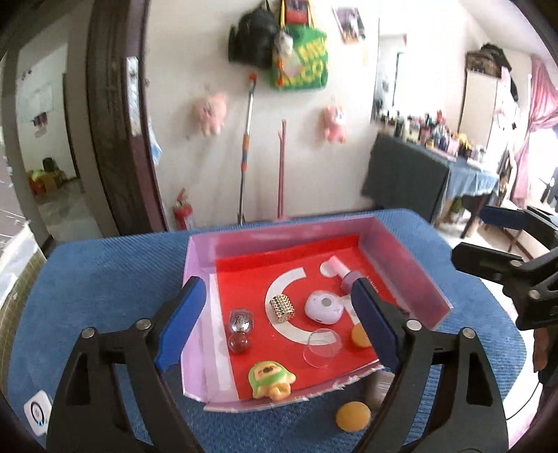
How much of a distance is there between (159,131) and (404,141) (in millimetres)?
1582

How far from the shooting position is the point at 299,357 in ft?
0.729

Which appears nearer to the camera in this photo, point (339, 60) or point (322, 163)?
point (339, 60)

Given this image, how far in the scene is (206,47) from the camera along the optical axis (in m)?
0.818

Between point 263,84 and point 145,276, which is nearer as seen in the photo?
point 145,276

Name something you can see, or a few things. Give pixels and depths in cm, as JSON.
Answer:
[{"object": "green-yellow toy", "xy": [270, 377], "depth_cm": 16.8}, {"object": "small red-ball bottle", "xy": [239, 342], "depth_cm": 21.7}, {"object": "cluttered table", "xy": [435, 174], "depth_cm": 94.5}, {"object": "mop", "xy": [244, 156], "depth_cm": 110.3}, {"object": "gold cylinder", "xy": [283, 307], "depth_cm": 26.2}, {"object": "fire extinguisher", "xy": [181, 208], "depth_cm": 122.1}]

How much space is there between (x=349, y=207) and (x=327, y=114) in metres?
0.831

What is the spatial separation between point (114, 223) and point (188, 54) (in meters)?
1.170

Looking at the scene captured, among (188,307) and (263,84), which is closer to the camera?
(188,307)

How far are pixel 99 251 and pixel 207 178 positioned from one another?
0.994m

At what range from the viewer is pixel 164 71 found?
836 millimetres

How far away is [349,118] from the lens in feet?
4.169

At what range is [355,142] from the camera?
138.3cm

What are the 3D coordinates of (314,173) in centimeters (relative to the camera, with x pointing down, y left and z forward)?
(-33.7, -25.7, 143.9)

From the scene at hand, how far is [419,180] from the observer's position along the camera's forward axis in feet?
3.519

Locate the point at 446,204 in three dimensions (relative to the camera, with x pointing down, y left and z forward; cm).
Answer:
(-17.5, -164.4, 160.2)

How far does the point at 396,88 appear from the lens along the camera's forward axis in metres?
1.206

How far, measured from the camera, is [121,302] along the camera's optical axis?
255 mm
